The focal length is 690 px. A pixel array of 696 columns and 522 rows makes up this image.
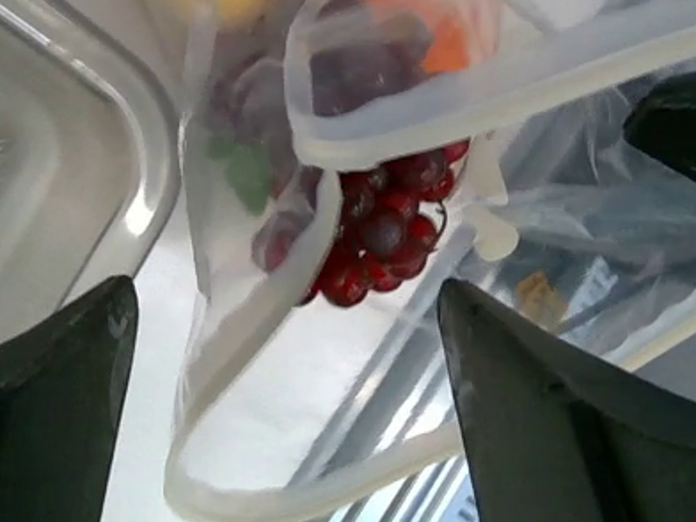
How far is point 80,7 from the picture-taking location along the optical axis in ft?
0.929

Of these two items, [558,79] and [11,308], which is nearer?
[558,79]

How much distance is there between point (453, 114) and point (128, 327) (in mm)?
78

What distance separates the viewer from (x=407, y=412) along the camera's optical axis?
0.459 m

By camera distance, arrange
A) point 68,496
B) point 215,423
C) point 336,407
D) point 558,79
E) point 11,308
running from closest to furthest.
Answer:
1. point 68,496
2. point 558,79
3. point 11,308
4. point 215,423
5. point 336,407

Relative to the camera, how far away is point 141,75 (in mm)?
306

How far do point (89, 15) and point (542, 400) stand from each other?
26.8cm

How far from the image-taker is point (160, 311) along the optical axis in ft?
1.113

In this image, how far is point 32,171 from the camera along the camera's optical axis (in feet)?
0.943

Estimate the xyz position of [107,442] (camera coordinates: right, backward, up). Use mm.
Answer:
(-44, -126, -33)

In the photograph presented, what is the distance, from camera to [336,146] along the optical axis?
14.1 centimetres

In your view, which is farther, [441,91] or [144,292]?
[144,292]

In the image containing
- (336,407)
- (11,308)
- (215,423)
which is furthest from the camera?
(336,407)

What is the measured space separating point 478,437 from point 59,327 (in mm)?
73

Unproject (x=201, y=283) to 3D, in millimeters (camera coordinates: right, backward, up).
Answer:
(-73, -344, -11)

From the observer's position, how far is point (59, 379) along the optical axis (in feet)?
0.322

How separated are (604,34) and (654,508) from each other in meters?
0.095

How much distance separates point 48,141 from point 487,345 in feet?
0.780

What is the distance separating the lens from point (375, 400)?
0.442 meters

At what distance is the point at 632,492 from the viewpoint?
7.0cm

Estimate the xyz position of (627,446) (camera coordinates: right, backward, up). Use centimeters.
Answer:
(2.7, -7.1, -1.8)

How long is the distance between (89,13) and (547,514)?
0.904 feet

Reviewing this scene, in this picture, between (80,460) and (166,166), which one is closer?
(80,460)
